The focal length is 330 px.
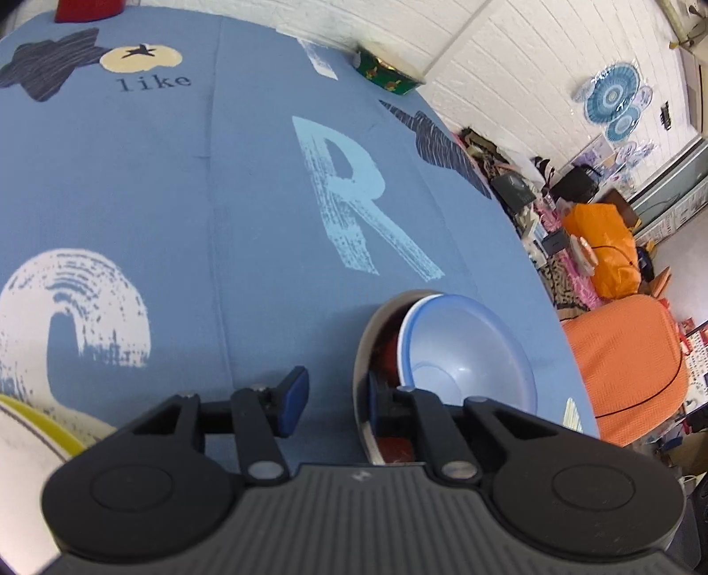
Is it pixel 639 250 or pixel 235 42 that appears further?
pixel 639 250

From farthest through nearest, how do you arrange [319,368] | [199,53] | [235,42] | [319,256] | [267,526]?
[235,42]
[199,53]
[319,256]
[319,368]
[267,526]

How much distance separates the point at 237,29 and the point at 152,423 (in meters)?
0.591

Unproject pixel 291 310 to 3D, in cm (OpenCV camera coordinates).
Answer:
(-4.5, 1.0, 19.6)

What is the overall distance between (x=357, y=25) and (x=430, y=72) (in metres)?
0.226

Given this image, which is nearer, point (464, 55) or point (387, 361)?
point (387, 361)

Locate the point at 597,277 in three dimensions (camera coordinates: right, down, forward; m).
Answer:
(0.809, -0.059, 0.951)

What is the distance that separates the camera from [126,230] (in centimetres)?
15.7

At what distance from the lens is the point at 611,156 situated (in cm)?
111.5

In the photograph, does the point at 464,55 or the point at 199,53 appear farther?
the point at 464,55

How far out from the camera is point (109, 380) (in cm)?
11.8

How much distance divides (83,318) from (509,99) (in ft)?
3.421

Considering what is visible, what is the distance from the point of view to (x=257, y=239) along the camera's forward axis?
208mm

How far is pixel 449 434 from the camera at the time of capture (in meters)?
0.074

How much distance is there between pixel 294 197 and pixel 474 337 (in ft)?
0.552

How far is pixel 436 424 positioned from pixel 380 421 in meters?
0.023

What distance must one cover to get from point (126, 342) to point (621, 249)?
1.387 m

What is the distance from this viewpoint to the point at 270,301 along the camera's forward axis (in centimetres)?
19.1

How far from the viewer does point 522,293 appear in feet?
1.261

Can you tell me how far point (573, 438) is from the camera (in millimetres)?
62

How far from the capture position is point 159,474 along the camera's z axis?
51 millimetres

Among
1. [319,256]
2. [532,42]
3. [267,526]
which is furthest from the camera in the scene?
[532,42]

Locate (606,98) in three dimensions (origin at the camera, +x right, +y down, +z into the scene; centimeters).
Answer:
(87.4, -70.9, 79.4)
